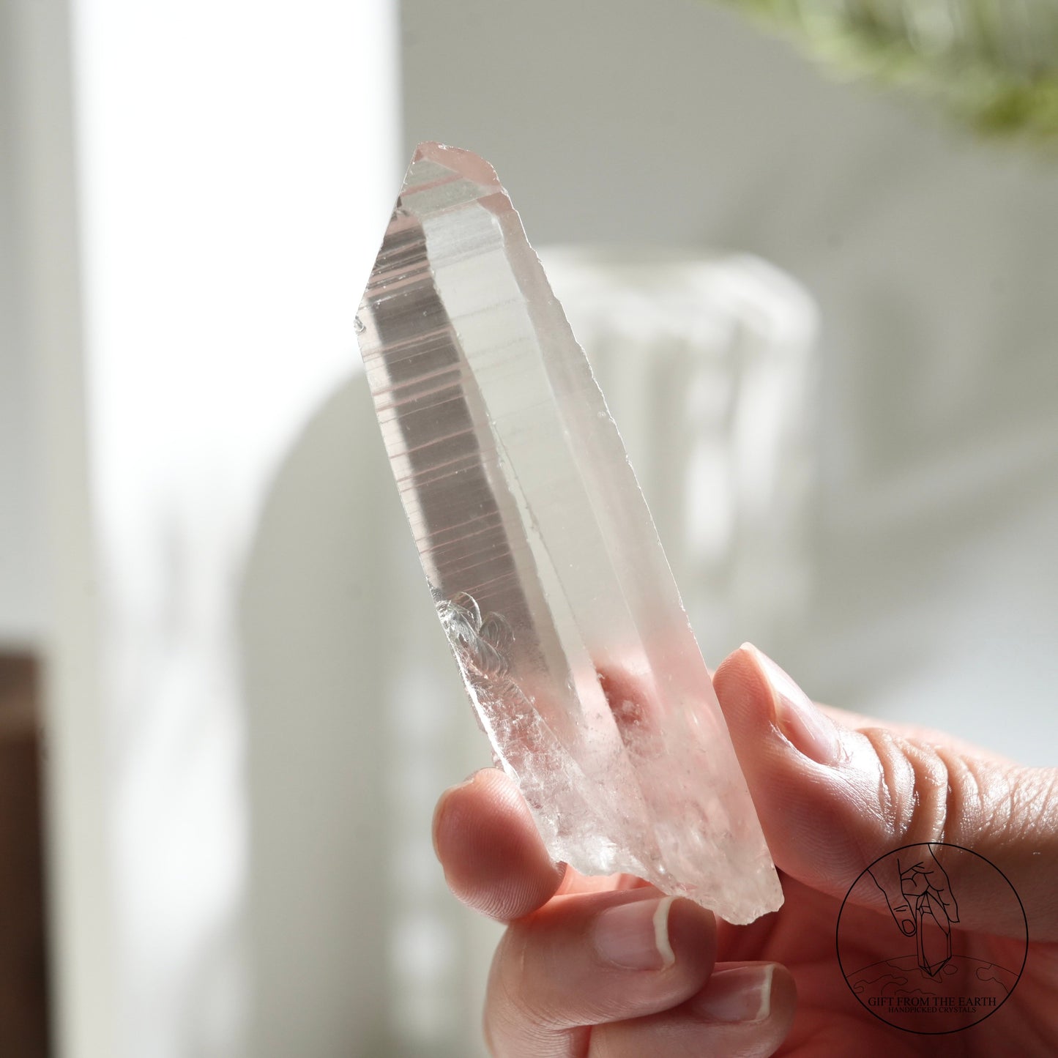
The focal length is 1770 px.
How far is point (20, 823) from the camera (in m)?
0.293
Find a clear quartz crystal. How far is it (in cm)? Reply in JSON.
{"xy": [547, 550], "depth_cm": 20.3}
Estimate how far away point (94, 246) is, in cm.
27.1
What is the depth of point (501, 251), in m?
0.201
